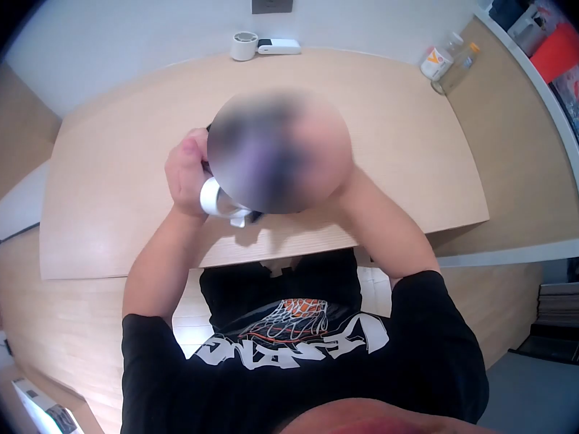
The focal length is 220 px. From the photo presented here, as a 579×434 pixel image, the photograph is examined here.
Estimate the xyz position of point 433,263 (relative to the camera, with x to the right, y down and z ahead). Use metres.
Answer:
(0.230, 0.072, 0.296)

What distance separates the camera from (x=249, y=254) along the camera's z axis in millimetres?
336

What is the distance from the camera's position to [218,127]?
190 millimetres

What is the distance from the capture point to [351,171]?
240mm

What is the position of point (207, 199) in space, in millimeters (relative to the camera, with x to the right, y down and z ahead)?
(-80, -18, 209)

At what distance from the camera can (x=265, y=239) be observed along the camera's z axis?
34.4 centimetres

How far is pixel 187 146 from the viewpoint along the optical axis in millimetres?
184

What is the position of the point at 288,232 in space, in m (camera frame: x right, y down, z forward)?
(-0.001, 0.024, 0.351)

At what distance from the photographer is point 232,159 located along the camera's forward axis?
0.19m

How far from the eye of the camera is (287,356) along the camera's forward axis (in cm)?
25.3

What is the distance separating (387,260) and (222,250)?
25.0cm

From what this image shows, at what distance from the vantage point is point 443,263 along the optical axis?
0.53 m

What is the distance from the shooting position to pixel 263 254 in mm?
338
